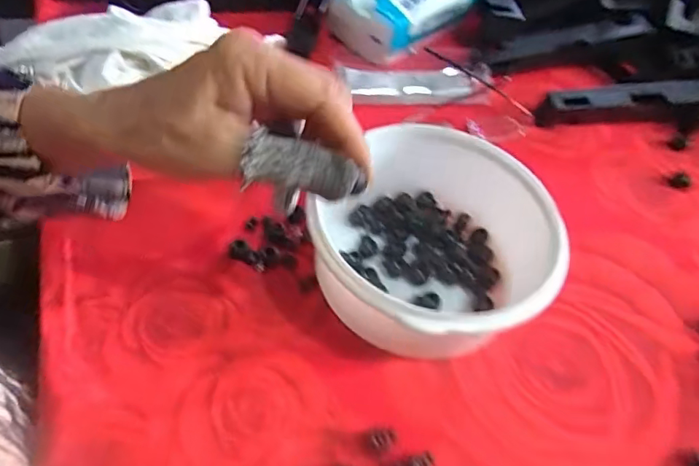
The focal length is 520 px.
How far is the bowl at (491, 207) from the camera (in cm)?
35.8
